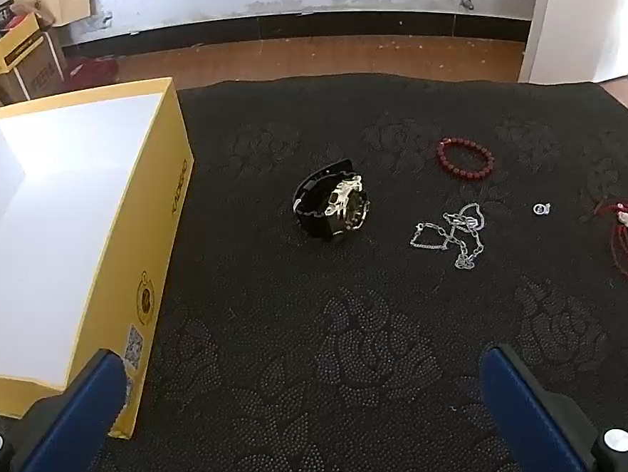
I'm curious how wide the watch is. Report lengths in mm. 64 millimetres
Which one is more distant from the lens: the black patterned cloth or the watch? The watch
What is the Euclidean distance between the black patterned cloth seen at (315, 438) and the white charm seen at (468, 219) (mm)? 247 millimetres
